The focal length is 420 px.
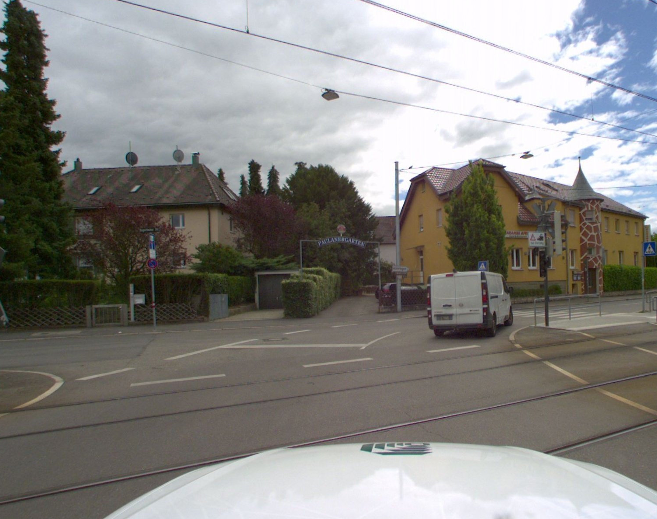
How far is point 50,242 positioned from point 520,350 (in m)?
21.8

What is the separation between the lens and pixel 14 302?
19599 millimetres

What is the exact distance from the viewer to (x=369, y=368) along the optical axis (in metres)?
7.78

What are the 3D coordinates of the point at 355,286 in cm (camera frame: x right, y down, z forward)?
(309, 279, 4420)

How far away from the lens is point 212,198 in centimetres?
3260

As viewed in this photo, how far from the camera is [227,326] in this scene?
19264mm

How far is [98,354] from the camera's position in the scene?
12.2 meters

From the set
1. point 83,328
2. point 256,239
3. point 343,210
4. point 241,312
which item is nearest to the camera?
point 83,328

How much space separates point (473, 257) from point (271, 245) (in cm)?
1347

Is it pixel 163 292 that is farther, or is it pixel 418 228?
pixel 418 228

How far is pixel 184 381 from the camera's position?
766cm

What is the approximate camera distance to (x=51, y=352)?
1313 cm

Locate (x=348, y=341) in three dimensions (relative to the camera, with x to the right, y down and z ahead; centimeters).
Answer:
(66, 237, 1242)

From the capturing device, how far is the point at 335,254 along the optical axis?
34917mm

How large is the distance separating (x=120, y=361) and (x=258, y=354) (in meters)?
3.22

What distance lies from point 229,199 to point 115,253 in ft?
42.9

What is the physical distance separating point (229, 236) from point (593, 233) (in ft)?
96.5

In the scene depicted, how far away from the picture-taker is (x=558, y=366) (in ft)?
22.6

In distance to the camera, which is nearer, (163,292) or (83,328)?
(83,328)

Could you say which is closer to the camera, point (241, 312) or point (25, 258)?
point (25, 258)

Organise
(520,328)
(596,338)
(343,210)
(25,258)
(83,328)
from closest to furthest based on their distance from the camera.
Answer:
1. (596,338)
2. (520,328)
3. (83,328)
4. (25,258)
5. (343,210)

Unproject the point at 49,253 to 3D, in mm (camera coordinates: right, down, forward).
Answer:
(-12465, -203, 21438)

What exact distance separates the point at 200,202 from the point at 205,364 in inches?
969
